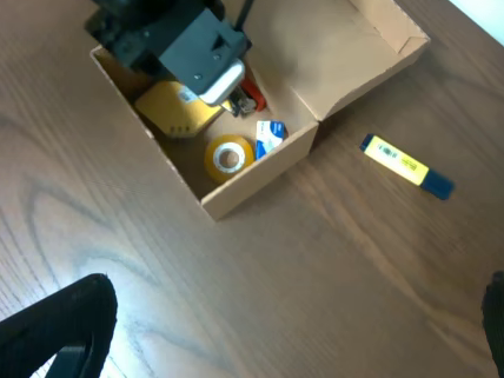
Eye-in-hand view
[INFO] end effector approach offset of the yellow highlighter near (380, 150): 346 millimetres
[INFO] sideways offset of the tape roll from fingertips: 77 millimetres to the left
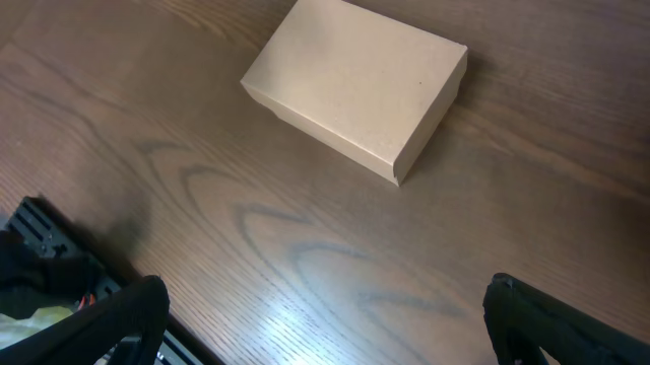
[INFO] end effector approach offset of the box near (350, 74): 272 millimetres
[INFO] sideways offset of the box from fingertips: 27 millimetres to the right
